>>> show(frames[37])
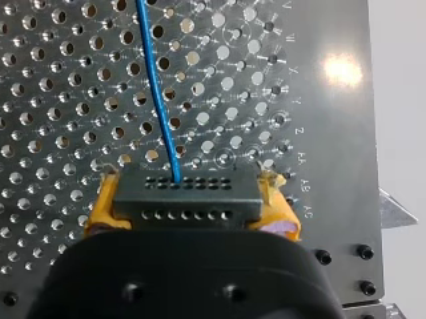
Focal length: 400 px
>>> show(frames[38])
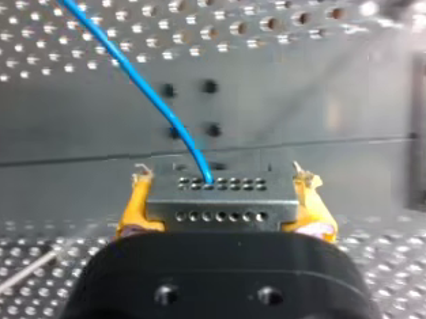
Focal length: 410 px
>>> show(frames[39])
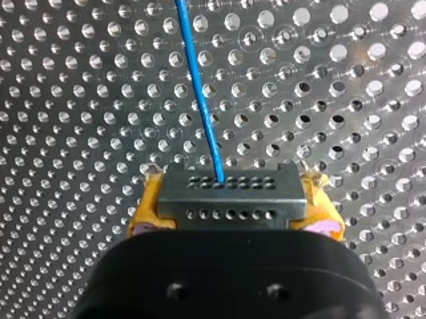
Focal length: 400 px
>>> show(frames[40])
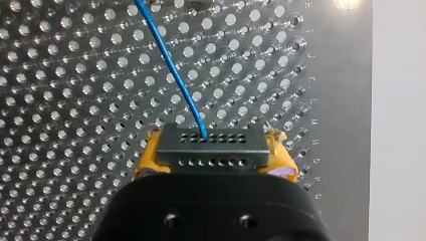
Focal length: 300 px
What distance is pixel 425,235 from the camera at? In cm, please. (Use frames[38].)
~27.0 cm
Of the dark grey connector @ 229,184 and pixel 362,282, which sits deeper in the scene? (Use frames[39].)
the dark grey connector @ 229,184
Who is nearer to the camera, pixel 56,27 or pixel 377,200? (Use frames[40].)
pixel 56,27
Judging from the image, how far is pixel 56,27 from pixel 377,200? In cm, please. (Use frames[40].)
~34.5 cm
